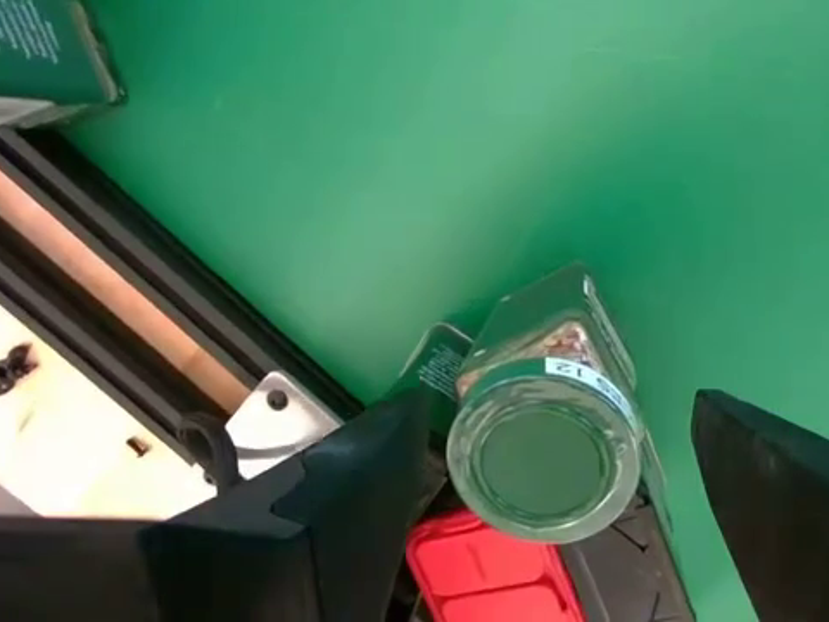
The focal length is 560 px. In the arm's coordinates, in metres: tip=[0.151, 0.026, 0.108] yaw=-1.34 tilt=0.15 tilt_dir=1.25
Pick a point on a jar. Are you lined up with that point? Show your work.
Jar: pixel (548, 432)
Going straight down, the gripper lands at: (547, 395)
Offset right in the image ≈ 0.000 m
Offset up in the image ≈ -0.008 m
Image right, in the arm's axes = (cos(yaw), sin(yaw)) = (cos(-1.34), sin(-1.34)) = (0.229, -0.973)
Image up, in the arm's axes = (-sin(yaw), cos(yaw)) = (0.973, 0.229)
Move = offset right * image right + offset up * image up = 0.000 * (0.229, -0.973) + (-0.008) * (0.973, 0.229) = (-0.008, -0.002) m
Goal = tip + move = (0.151, 0.026) + (-0.008, -0.002) = (0.143, 0.024) m
Distance to move = sqrt((-0.008)^2 + (-0.002)^2) = 0.008 m
Lined up (within 0.02 m)? 0.008 < 0.02, so yes
